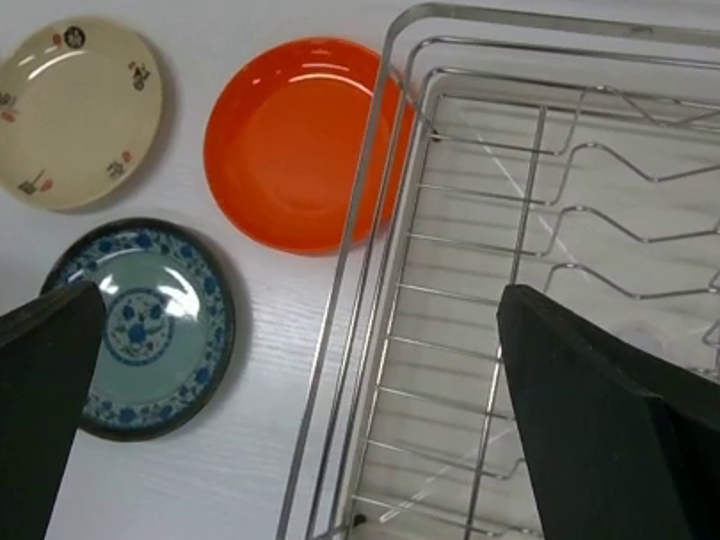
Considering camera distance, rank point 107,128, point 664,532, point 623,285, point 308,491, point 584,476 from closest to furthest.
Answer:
point 664,532
point 584,476
point 623,285
point 308,491
point 107,128

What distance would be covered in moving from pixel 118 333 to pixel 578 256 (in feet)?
1.016

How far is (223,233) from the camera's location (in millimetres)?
484

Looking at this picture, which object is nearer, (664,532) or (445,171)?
(664,532)

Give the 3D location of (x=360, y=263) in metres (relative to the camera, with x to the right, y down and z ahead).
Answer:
(0.000, -0.005, 0.466)

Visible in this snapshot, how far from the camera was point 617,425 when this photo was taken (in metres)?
0.095

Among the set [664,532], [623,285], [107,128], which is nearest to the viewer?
[664,532]

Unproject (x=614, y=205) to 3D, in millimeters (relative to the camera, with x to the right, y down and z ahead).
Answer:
(151, -39, 420)

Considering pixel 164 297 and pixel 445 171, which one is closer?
pixel 445 171

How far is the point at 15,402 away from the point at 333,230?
14.04 inches

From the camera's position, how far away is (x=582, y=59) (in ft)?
1.495

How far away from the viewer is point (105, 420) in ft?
1.548

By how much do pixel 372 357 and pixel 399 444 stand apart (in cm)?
5.4

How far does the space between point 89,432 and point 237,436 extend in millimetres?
101

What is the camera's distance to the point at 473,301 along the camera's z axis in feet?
1.400

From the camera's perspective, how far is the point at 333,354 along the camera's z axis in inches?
18.10

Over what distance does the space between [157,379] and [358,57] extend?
0.851ft

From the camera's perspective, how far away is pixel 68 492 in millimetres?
479

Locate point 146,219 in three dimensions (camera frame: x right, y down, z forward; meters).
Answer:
(-0.150, -0.036, 0.482)

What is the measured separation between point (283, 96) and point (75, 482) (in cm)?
30.2

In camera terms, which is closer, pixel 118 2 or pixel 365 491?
pixel 365 491

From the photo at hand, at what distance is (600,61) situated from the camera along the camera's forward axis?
17.90 inches

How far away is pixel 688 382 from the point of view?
97 millimetres
